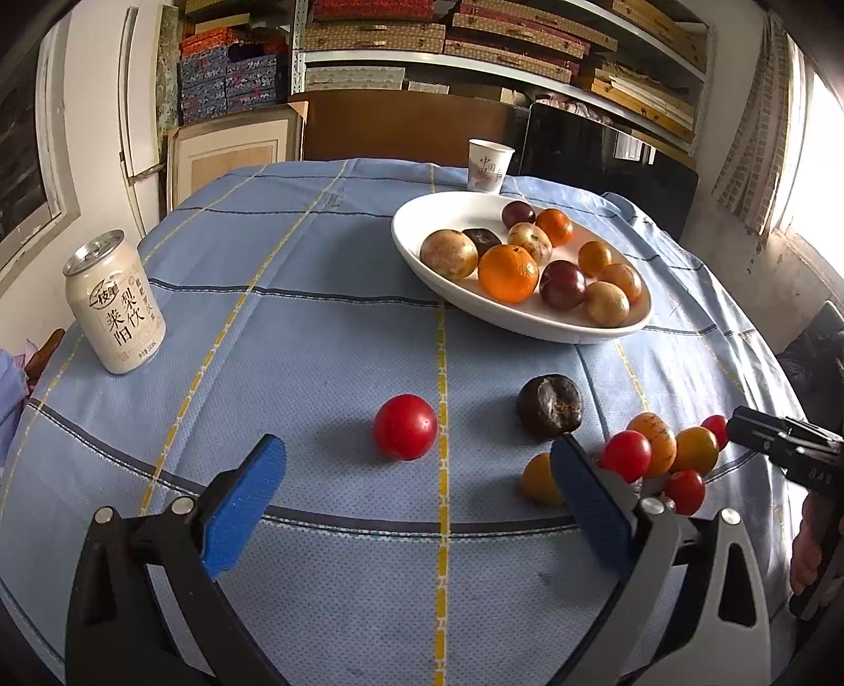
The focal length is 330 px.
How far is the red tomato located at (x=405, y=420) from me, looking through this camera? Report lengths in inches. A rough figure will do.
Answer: I'd estimate 6 inches.
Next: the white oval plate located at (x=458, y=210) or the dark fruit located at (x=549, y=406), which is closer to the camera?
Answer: The dark fruit sits closer.
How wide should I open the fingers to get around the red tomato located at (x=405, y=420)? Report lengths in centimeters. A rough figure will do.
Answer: I'd estimate 3 centimeters.
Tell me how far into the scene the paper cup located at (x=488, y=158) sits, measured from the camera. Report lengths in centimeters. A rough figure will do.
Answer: Its depth is about 42 centimeters.
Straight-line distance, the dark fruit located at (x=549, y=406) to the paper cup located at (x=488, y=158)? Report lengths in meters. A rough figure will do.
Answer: The distance is about 0.41 meters.
